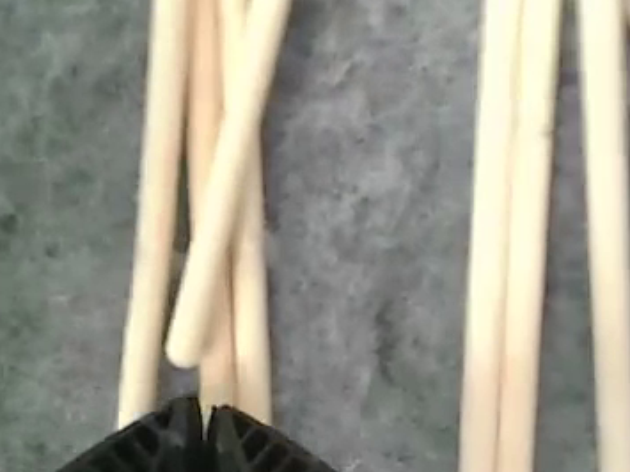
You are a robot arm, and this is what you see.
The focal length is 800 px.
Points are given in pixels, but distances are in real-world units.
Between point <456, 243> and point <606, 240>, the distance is 0.9 inches.
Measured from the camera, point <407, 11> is 5.4 inches away.
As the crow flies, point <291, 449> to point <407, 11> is 2.9 inches.
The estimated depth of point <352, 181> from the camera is 5.5 inches.
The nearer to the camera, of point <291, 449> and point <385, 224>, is point <291, 449>.
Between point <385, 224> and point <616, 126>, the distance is 1.5 inches.
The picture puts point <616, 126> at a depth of 5.2 inches.
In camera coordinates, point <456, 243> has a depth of 5.5 inches.
